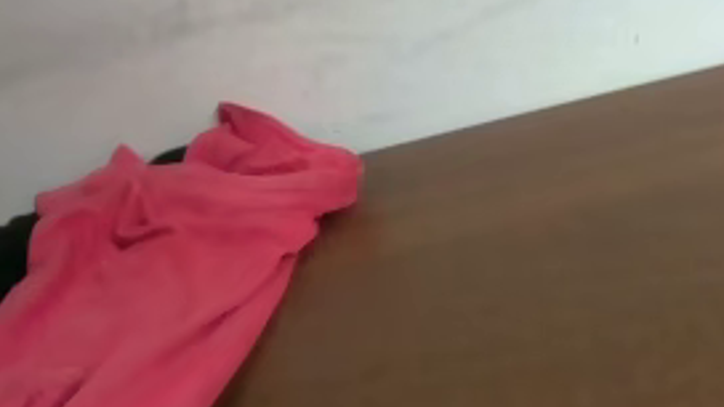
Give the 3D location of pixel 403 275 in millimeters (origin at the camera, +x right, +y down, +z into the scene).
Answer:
(23, 39, 468)

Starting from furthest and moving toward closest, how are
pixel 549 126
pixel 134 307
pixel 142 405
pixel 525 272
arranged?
pixel 549 126
pixel 134 307
pixel 525 272
pixel 142 405

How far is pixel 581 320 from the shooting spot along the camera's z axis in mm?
388

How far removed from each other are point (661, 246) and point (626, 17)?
224mm

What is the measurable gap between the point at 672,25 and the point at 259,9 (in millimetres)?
283

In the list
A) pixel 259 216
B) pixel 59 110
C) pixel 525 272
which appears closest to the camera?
pixel 525 272

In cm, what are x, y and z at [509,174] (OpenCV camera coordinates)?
(9.3, -1.8, 53.8)

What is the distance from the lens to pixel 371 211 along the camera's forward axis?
0.55 metres

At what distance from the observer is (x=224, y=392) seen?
0.42 metres

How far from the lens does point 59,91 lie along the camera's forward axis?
2.034 ft

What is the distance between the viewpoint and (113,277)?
1.683 ft

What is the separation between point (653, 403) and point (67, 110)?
1.500 feet

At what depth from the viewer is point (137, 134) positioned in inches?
24.96

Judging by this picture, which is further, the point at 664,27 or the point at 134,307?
the point at 664,27

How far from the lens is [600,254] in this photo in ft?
1.42

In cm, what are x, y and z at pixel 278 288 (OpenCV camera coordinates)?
(-4.4, 4.7, 47.6)

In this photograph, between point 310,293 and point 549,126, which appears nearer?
point 310,293

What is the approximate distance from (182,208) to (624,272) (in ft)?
0.93

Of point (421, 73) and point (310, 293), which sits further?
point (421, 73)

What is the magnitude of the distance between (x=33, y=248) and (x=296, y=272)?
0.19 meters

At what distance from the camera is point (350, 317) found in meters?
0.45

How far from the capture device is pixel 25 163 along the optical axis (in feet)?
2.12

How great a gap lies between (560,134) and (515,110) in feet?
0.19
